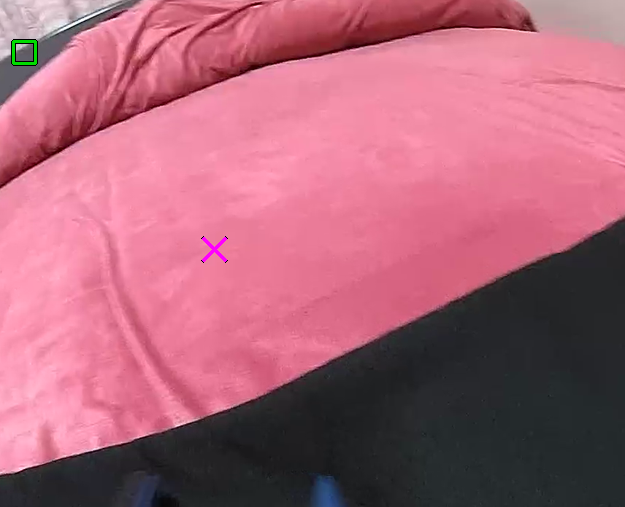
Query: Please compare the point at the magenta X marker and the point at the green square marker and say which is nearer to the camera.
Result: the point at the magenta X marker
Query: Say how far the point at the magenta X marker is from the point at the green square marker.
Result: 170.7 cm
